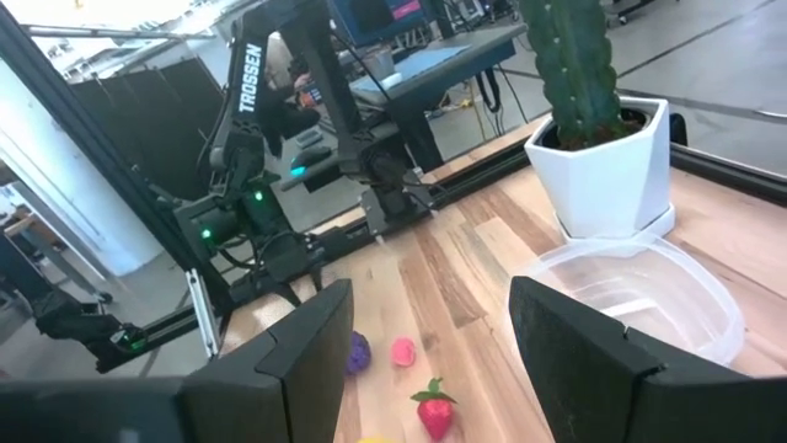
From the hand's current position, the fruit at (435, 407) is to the right.
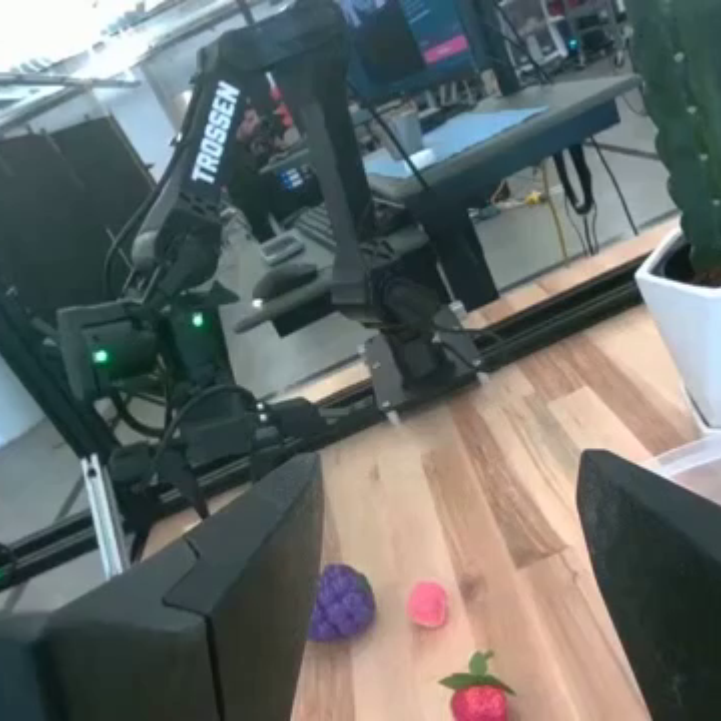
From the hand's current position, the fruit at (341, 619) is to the left.
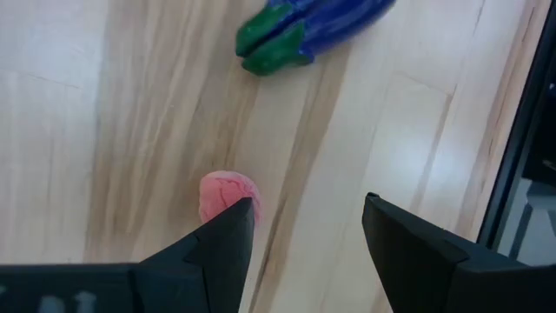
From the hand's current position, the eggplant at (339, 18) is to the right.
